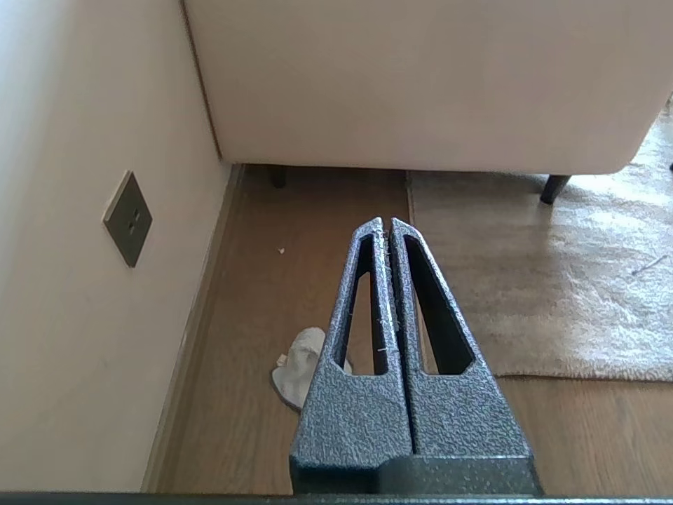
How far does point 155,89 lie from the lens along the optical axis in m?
0.621

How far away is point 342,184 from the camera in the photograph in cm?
112.6

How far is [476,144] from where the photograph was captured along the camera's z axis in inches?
34.99

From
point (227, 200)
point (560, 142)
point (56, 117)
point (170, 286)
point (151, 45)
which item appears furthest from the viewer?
point (227, 200)

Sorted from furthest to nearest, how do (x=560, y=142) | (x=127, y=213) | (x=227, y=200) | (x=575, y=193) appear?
1. (x=575, y=193)
2. (x=227, y=200)
3. (x=560, y=142)
4. (x=127, y=213)

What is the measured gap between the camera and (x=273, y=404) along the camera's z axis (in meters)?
0.777

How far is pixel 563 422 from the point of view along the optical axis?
757mm

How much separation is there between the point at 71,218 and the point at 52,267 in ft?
0.169

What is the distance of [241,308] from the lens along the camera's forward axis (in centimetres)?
89.8

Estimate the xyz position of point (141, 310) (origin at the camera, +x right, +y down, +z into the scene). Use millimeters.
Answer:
(-253, 76, 597)

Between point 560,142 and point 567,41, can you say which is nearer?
point 567,41

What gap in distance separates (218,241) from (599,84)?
2.497 ft

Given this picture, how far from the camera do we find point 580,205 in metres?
1.082

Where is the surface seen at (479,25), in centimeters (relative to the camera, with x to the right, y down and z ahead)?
(22.6, -35.7, 71.5)

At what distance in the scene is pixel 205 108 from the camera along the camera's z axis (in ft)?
2.785

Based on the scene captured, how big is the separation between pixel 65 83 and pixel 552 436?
825mm

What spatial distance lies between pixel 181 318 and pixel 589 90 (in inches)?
31.70

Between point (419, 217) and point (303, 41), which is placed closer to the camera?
point (303, 41)

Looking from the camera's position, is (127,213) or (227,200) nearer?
(127,213)

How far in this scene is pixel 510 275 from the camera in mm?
942

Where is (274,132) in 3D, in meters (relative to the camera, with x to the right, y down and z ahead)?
(-0.119, -0.229, 0.885)

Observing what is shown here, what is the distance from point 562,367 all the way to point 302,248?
560mm

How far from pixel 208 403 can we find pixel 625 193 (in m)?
1.071
